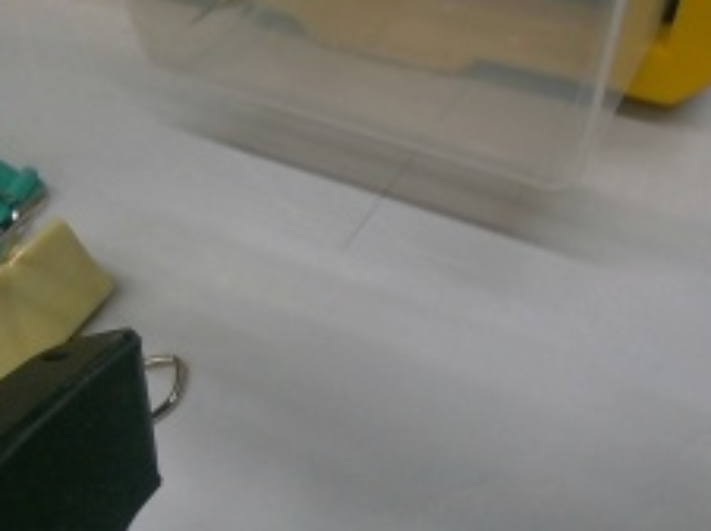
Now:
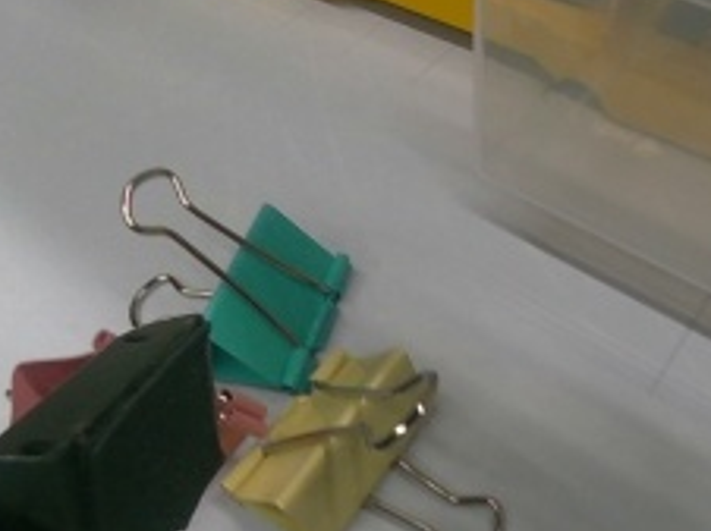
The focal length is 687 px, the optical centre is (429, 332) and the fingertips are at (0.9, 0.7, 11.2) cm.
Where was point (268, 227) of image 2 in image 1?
out of view
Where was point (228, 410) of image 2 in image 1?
out of view
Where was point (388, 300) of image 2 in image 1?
[81, 207]
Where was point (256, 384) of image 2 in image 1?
out of view
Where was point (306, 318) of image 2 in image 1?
out of view
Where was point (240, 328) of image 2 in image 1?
out of view
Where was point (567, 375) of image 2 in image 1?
[260, 246]
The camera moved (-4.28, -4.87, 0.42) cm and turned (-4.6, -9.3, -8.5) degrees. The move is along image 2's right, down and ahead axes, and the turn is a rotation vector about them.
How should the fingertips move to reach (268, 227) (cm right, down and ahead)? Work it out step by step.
Match in image 1: out of view, so can't triangulate
Depth by eye ≈ 16.8 cm
Right of the camera = (x - centre x) · depth / focal length = (268 - 429) · 16.8 / 687 = -3.9 cm
Down from the camera = (y - centre y) · depth / focal length = (227 - 332) · 16.8 / 687 = -2.6 cm
From the fingertips = (right, down, depth) - fingertips = (-3.9, -2.6, 16.8) - (0.9, 0.7, 11.2) = (-4.8, -3.3, 5.6) cm
Is that point where the fingertips would close? no
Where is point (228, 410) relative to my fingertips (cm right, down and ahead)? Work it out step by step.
Match in image 1: out of view, so can't triangulate
Depth by eye ≈ 13.8 cm
Right of the camera = (x - centre x) · depth / focal length = (228 - 429) · 13.8 / 687 = -4.0 cm
Down from the camera = (y - centre y) · depth / focal length = (410 - 332) · 13.8 / 687 = 1.6 cm
From the fingertips = (right, down, depth) - fingertips = (-4.0, 1.6, 13.8) - (0.9, 0.7, 11.2) = (-4.9, 0.9, 2.6) cm
Is that point where the fingertips would close? no
